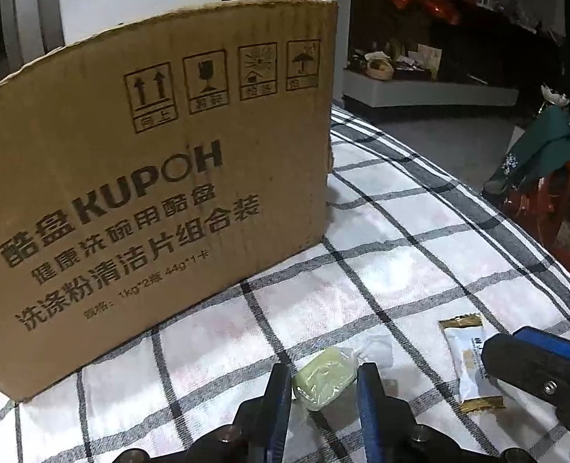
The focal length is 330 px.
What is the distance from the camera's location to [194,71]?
106mm

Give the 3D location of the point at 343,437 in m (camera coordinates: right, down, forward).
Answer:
(0.024, 0.090, 0.120)

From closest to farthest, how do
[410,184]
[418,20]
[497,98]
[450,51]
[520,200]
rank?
[410,184]
[520,200]
[418,20]
[450,51]
[497,98]

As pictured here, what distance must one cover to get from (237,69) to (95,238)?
0.287ft

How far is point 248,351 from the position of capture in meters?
0.157

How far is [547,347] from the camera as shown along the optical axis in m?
0.101

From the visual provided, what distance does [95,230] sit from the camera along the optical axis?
11.8 cm

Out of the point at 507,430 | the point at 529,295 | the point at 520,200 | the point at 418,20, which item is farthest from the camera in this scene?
the point at 418,20

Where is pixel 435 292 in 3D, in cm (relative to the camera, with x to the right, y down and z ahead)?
(9.1, 3.5, 17.9)

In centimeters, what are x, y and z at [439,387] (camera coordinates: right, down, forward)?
(7.5, 7.5, 13.2)

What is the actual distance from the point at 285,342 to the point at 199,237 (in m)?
0.069

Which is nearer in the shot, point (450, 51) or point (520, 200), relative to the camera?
point (520, 200)

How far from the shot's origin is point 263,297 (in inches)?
7.25

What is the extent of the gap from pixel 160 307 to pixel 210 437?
0.103 metres

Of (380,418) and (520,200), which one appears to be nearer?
(380,418)

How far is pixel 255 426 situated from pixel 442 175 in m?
0.274

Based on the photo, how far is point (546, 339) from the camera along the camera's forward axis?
4.12 inches

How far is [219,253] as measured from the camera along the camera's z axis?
0.550 ft

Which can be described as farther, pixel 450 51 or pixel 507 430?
pixel 450 51

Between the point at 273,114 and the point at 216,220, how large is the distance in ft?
0.183

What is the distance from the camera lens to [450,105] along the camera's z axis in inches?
92.84

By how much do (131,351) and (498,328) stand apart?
8.44 inches

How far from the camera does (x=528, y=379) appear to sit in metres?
0.082
